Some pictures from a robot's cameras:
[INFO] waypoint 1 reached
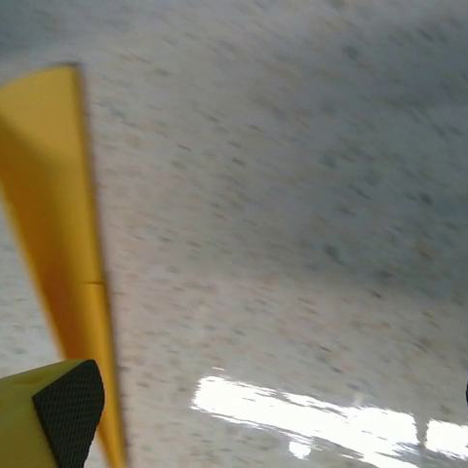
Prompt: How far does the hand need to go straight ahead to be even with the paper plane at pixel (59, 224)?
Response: 9.6 centimetres

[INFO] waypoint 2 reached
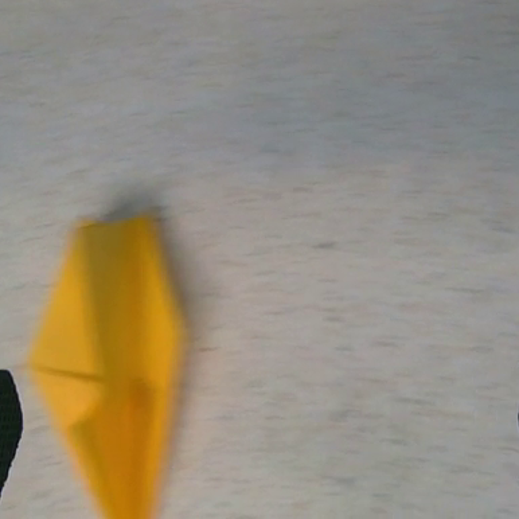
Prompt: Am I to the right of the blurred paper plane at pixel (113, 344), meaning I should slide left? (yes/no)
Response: Yes

